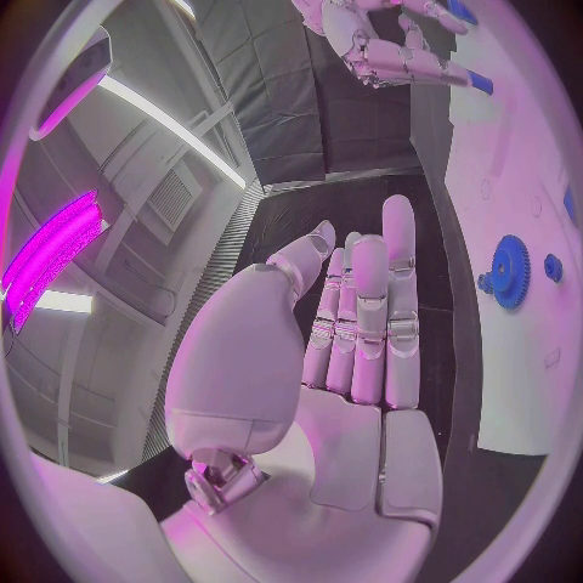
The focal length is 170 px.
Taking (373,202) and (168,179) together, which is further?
(168,179)

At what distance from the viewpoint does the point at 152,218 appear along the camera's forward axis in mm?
1179

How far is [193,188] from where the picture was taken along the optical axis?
4.824 ft

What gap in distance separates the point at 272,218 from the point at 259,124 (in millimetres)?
545

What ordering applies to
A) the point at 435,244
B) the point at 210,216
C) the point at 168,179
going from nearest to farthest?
the point at 435,244 → the point at 168,179 → the point at 210,216

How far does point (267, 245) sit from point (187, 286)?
38.48 inches

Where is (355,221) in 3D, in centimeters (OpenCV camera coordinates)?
(33.8, -31.9, 85.5)

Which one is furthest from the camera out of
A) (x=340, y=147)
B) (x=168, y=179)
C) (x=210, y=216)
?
(x=210, y=216)

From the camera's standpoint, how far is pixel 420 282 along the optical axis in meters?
0.64

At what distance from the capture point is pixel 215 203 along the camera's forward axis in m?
1.67

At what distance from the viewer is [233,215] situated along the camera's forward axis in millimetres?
1410

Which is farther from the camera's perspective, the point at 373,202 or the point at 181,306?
the point at 181,306

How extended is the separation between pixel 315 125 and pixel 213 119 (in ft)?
4.27

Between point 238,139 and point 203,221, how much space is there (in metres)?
1.22

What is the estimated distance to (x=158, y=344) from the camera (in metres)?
1.23

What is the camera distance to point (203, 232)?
1.57 metres

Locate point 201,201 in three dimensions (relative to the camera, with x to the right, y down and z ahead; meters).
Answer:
(-1.046, -0.826, 1.573)

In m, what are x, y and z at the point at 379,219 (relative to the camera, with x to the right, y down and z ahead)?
(0.460, -0.321, 0.795)

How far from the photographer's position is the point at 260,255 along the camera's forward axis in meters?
1.06

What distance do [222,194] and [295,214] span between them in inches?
47.38

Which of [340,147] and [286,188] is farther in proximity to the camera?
[286,188]

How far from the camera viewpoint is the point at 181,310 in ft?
4.50

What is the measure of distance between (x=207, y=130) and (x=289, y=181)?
1.12m
